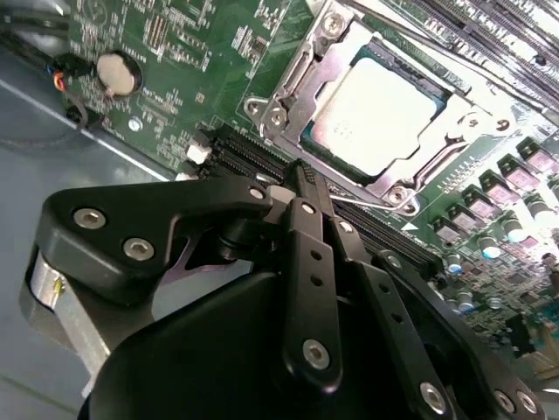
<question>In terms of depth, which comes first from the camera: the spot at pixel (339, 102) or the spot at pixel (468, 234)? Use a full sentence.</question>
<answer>Of the spot at pixel (339, 102) and the spot at pixel (468, 234), the camera is closer to the spot at pixel (339, 102).</answer>
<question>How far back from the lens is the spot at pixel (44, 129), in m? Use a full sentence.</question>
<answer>The image puts the spot at pixel (44, 129) at a depth of 0.184 meters.</answer>
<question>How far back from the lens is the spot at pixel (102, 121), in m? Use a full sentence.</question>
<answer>The distance between the camera and the spot at pixel (102, 121) comes out to 0.194 meters.</answer>
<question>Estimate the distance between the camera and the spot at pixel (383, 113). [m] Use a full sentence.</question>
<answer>The spot at pixel (383, 113) has a depth from the camera of 0.147 meters.</answer>
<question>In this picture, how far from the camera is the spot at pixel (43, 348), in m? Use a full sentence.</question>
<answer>The spot at pixel (43, 348) lies at roughly 0.123 meters from the camera.</answer>
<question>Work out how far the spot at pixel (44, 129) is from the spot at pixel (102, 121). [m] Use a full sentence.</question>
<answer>The actual distance between the spot at pixel (44, 129) and the spot at pixel (102, 121) is close to 0.029 meters.</answer>
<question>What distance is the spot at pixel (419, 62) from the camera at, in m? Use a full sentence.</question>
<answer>The estimated depth of the spot at pixel (419, 62) from the camera is 0.137 meters.</answer>
